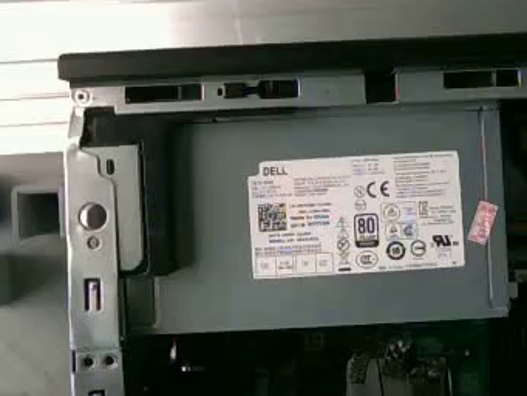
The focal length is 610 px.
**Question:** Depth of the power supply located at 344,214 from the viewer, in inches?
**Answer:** 8.7 inches

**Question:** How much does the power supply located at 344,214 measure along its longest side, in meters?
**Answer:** 0.125 meters

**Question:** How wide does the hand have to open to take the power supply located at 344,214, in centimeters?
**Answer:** 7.7 centimeters

